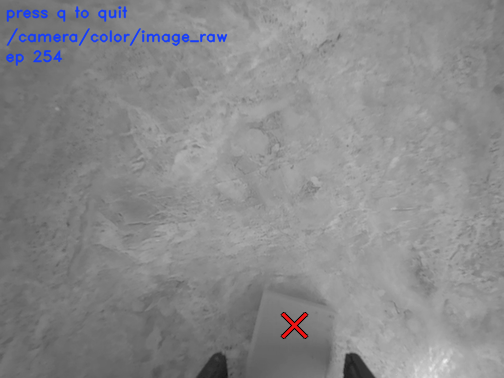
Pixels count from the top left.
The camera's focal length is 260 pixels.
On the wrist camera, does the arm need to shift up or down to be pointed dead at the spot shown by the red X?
up
